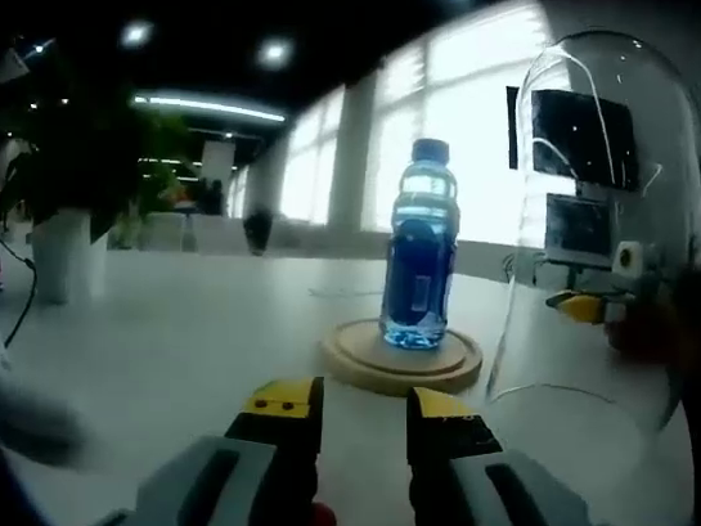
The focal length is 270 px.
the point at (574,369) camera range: 0.223 meters
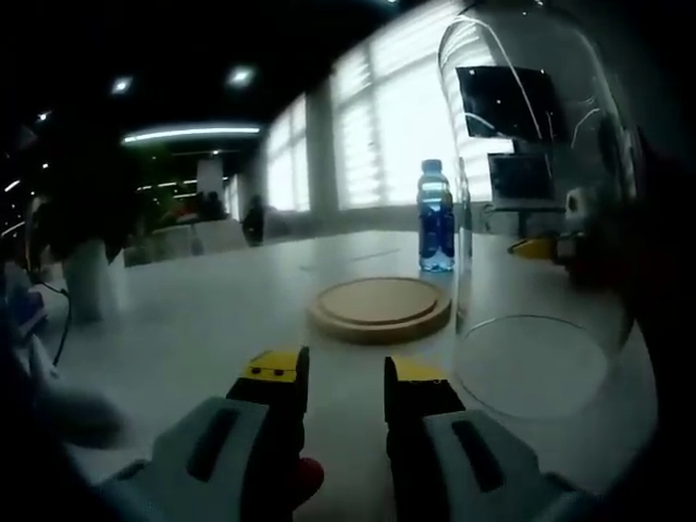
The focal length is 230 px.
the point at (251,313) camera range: 0.286 meters
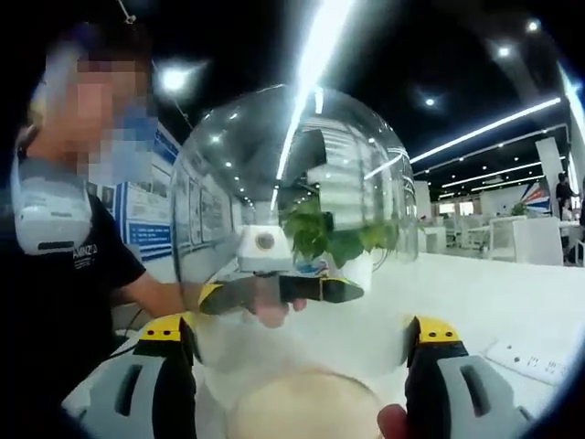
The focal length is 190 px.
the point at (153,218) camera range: 1.873 meters
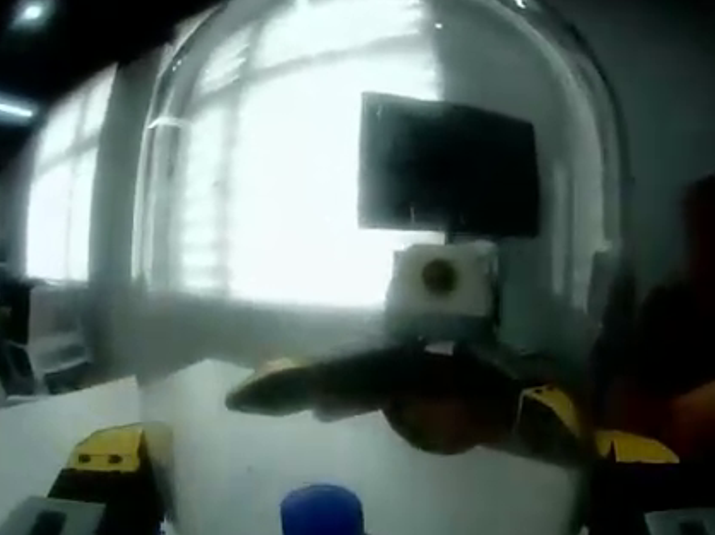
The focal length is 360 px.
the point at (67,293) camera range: 2.113 meters
